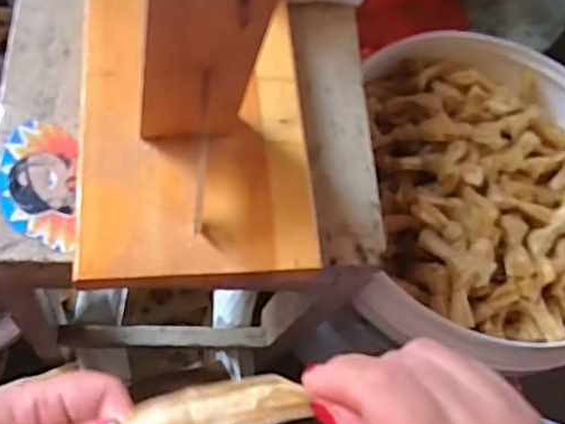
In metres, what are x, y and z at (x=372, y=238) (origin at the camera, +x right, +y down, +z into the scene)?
(0.055, 0.016, 0.425)

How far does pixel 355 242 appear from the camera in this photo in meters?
0.421

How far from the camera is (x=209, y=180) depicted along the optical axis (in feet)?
1.278

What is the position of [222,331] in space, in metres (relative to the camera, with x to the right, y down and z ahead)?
(-0.060, 0.115, 0.652)

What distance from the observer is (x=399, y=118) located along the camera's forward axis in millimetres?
607

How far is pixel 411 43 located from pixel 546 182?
17.3 centimetres

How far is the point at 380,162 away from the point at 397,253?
8.0 centimetres

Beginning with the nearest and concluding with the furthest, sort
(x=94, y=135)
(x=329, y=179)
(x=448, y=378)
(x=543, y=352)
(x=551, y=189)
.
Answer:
(x=448, y=378)
(x=94, y=135)
(x=329, y=179)
(x=543, y=352)
(x=551, y=189)

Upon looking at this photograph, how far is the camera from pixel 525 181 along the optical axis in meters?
0.585

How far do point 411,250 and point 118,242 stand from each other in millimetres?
287

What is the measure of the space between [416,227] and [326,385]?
31.3cm

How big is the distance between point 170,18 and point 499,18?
0.780 m

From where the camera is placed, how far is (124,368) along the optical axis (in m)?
0.641

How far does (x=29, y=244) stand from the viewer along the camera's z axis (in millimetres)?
374

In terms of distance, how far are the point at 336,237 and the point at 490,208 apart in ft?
0.625

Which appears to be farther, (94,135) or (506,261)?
(506,261)

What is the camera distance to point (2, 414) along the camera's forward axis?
0.910 ft

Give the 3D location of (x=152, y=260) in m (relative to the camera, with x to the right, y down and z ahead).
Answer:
(-0.072, 0.026, 0.362)

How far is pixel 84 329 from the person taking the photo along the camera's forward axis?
62.2cm

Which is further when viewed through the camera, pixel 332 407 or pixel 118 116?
pixel 118 116

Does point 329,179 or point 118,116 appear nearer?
point 118,116

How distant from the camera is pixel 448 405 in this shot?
0.251m

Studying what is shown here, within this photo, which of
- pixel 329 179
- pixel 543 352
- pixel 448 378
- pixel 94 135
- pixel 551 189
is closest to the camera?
pixel 448 378
